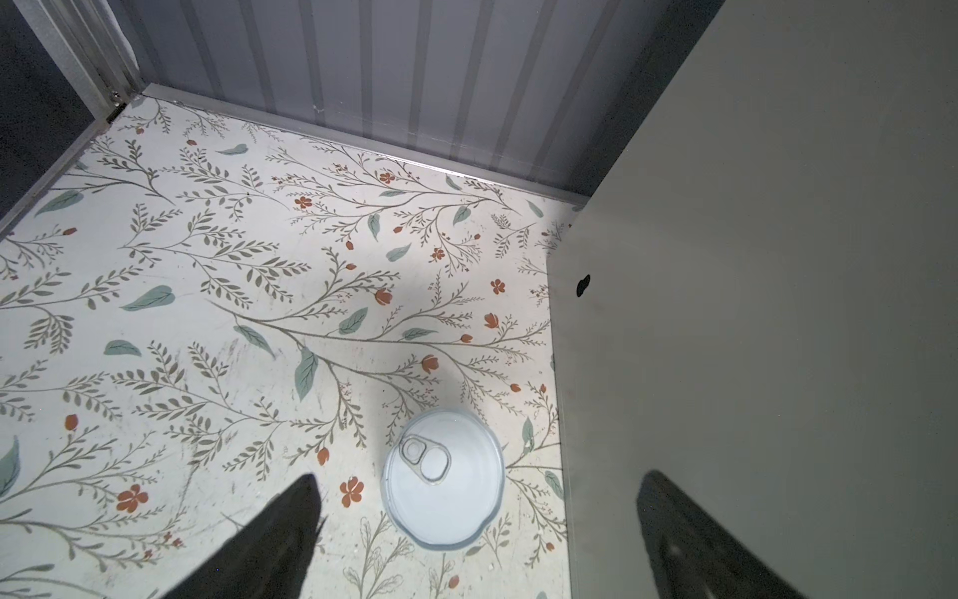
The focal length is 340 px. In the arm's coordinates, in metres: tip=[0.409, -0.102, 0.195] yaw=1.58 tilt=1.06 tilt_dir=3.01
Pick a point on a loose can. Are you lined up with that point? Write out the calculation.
Loose can: pixel (443, 477)
Going straight down, the gripper lands at: (424, 515)
Gap right in the image ≈ 0.010 m
Gap up in the image ≈ 0.018 m
Image right, in the arm's axes = (cos(yaw), sin(yaw)) = (cos(1.58), sin(1.58)) = (-0.009, 1.000)
Image up, in the arm's axes = (-sin(yaw), cos(yaw)) = (-1.000, -0.009)
Move = gap right · image right + gap up · image up = 0.010 · (-0.009, 1.000) + 0.018 · (-1.000, -0.009) = (-0.018, 0.010) m
New position = tip + move = (0.409, -0.102) + (-0.018, 0.010) = (0.391, -0.092) m
Length of the move = √((-0.018)² + 0.010²) = 0.021 m
Lined up (within 0.02 m)? 0.021 ≥ 0.02, so no
